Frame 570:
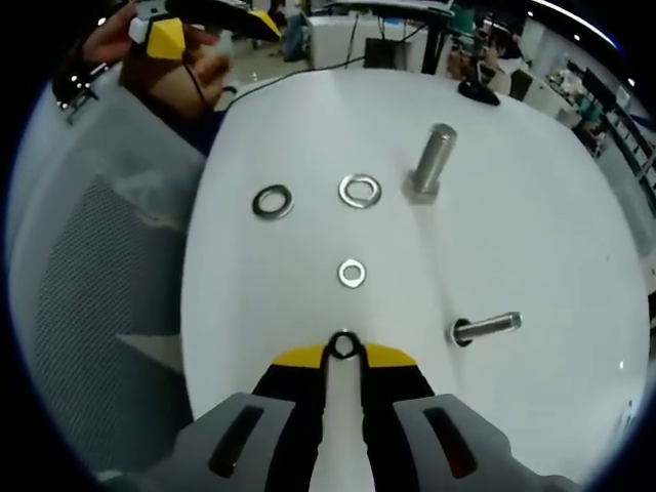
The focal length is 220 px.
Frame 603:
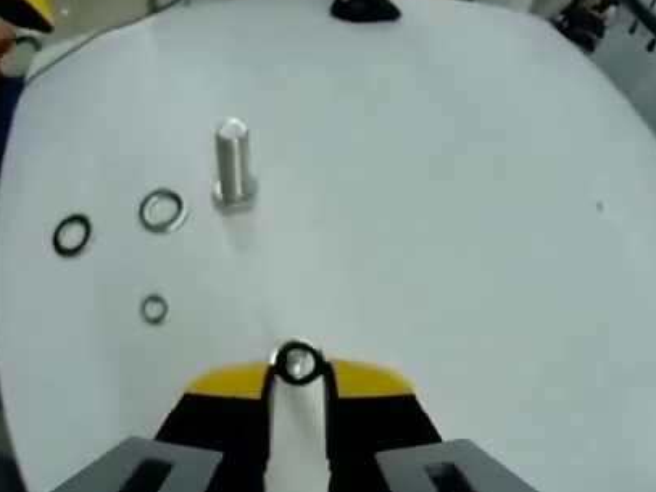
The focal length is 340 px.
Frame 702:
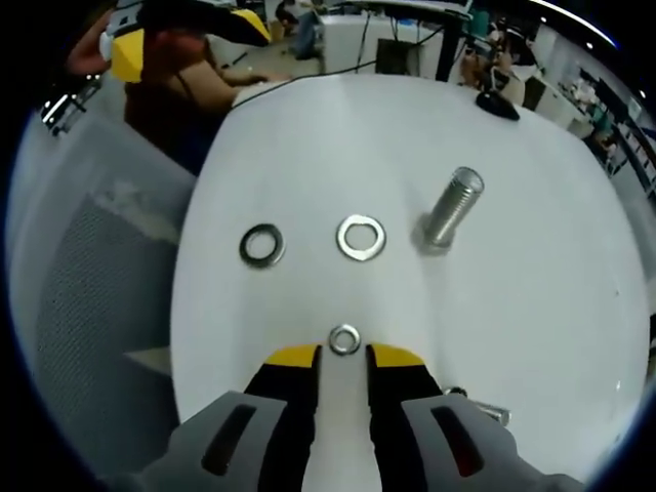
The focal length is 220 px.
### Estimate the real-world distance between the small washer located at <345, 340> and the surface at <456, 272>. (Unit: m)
0.091 m.

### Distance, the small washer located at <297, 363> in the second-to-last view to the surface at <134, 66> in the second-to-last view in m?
0.347 m.

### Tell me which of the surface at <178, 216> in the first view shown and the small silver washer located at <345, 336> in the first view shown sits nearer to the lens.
The small silver washer located at <345, 336> in the first view shown.

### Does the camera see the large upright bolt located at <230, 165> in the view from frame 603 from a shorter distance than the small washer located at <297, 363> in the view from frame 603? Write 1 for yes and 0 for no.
0

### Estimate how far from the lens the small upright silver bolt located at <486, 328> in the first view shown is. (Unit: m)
0.091 m.

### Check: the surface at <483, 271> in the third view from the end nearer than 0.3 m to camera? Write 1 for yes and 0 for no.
1

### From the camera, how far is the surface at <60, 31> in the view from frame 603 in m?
1.529 m.

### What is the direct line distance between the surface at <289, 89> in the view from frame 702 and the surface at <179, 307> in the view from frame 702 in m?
0.337 m.

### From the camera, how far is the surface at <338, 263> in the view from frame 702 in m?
0.147 m.

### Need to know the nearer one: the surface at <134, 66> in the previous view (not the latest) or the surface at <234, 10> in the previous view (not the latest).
The surface at <134, 66> in the previous view (not the latest).

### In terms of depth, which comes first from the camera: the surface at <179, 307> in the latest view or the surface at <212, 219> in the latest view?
The surface at <179, 307> in the latest view.

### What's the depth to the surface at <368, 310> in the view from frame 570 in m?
0.135 m.

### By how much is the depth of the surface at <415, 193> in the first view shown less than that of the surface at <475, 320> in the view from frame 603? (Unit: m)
0.056 m.

